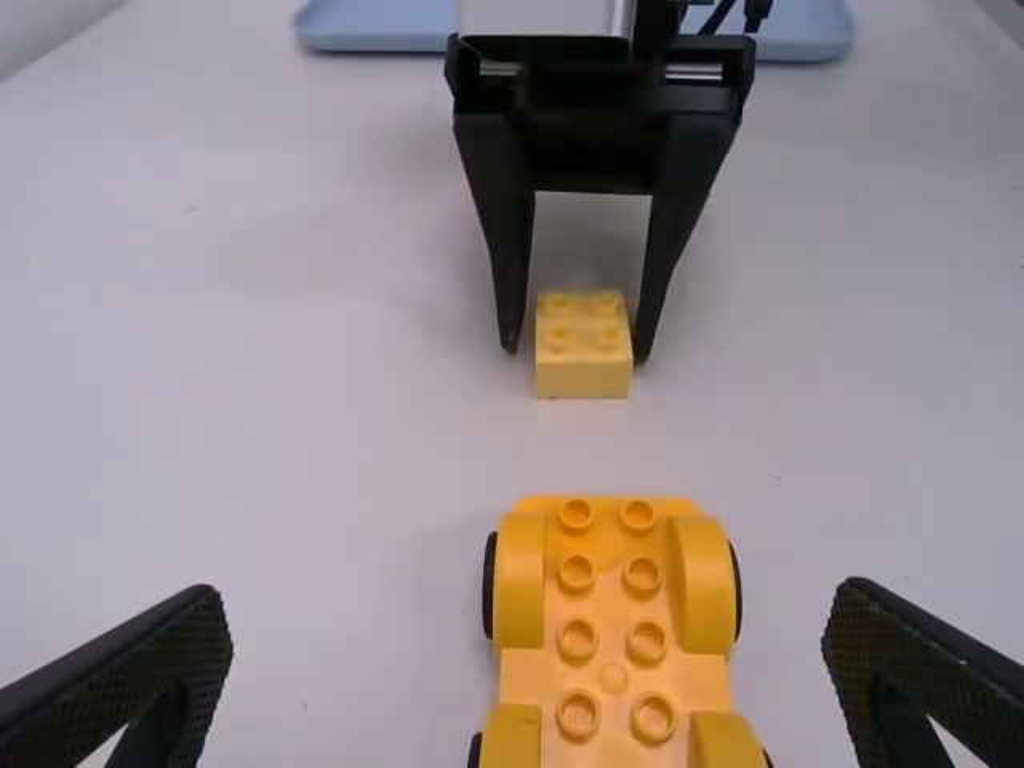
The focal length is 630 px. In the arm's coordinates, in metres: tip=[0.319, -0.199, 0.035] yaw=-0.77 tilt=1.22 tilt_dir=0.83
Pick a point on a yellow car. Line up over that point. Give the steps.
Yellow car: pixel (613, 604)
Where the gripper would land: (549, 714)
Gap right in the picture ~ 0.016 m
Gap up in the picture ~ 0.024 m
Picture right, in the arm's axes = (cos(yaw), sin(yaw)) = (cos(-0.77), sin(-0.77)) = (0.718, -0.696)
Picture up, in the arm's axes = (-sin(yaw), cos(yaw)) = (0.696, 0.718)
Move = gap right * picture right + gap up * picture up = 0.016 * (0.718, -0.696) + 0.024 * (0.696, 0.718) = (0.028, 0.006) m
Target = tip + move = (0.319, -0.199) + (0.028, 0.006) = (0.347, -0.193) m
Length of the move = sqrt(0.028**2 + 0.006**2) = 0.029 m
Already lined up (within 0.02 m)? 0.029 >= 0.02, so no
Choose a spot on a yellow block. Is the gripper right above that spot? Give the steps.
Yellow block: pixel (584, 348)
Where the gripper would land: (549, 714)
Gap right in the picture ~ 0.014 m
Gap up in the picture ~ 0.113 m
Picture right, in the arm's axes = (cos(yaw), sin(yaw)) = (cos(-0.77), sin(-0.77)) = (0.718, -0.696)
Picture up, in the arm's axes = (-sin(yaw), cos(yaw)) = (0.696, 0.718)
Move = gap right * picture right + gap up * picture up = 0.014 * (0.718, -0.696) + 0.113 * (0.696, 0.718) = (0.089, 0.071) m
Target = tip + move = (0.319, -0.199) + (0.089, 0.071) = (0.408, -0.128) m
Length of the move = sqrt(0.089**2 + 0.071**2) = 0.114 m
Lined up (within 0.02 m)? 0.114 >= 0.02, so no
